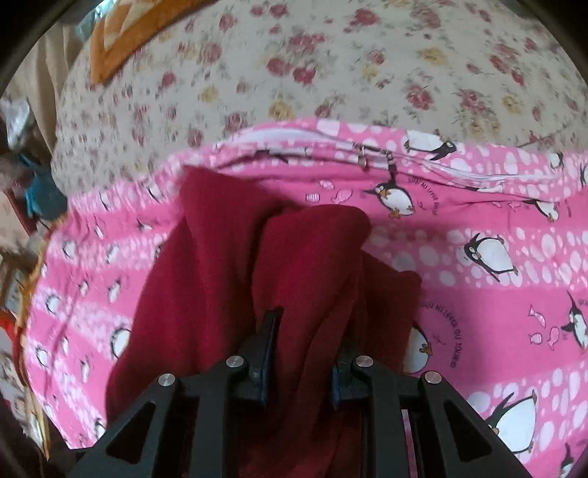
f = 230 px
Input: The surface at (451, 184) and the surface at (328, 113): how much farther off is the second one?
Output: Looks like 2.6 cm.
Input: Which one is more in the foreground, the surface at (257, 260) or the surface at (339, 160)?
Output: The surface at (257, 260) is in front.
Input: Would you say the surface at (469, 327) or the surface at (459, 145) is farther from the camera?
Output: The farther one is the surface at (459, 145).
